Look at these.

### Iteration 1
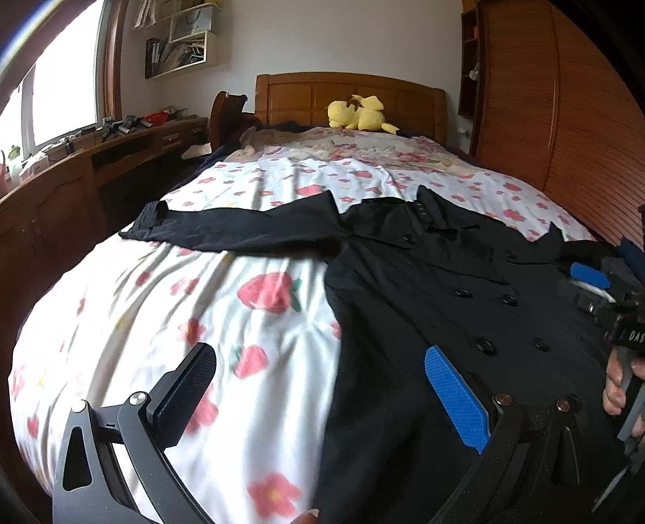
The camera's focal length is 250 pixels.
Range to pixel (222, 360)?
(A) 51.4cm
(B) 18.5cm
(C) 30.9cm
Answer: B
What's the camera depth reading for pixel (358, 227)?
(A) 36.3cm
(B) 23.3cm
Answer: A
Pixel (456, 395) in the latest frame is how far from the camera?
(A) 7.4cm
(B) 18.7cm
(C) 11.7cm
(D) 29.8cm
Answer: A
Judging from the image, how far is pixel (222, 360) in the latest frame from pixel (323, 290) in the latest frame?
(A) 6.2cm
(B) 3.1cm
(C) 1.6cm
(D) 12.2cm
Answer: D

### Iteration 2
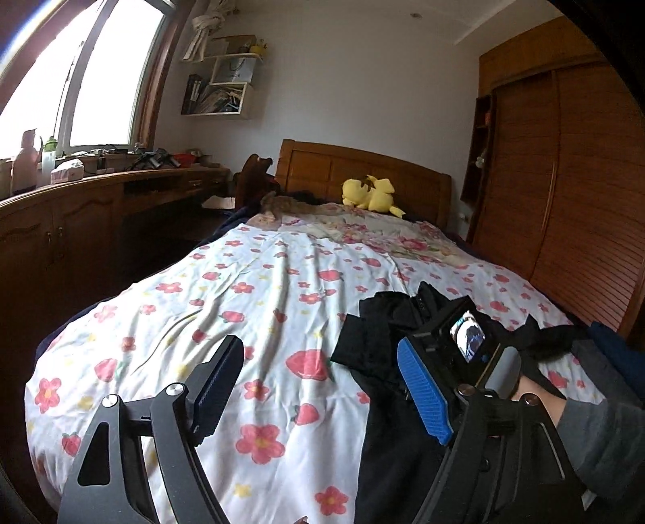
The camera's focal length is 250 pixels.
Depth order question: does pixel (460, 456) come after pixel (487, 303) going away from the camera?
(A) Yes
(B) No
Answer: B
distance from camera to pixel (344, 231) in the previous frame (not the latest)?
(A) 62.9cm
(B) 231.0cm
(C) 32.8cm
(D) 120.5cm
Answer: C
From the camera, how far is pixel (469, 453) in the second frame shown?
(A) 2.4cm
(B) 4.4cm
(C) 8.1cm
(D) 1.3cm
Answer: B
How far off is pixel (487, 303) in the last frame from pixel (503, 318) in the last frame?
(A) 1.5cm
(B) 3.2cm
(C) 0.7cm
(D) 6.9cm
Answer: D
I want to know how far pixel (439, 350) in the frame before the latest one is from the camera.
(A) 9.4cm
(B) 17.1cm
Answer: A
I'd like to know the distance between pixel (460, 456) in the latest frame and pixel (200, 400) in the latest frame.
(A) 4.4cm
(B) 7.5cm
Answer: B
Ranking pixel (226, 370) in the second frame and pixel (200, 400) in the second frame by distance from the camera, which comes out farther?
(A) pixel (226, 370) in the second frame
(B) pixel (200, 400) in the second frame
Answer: A
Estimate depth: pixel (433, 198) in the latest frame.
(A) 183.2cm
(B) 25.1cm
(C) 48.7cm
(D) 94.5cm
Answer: A
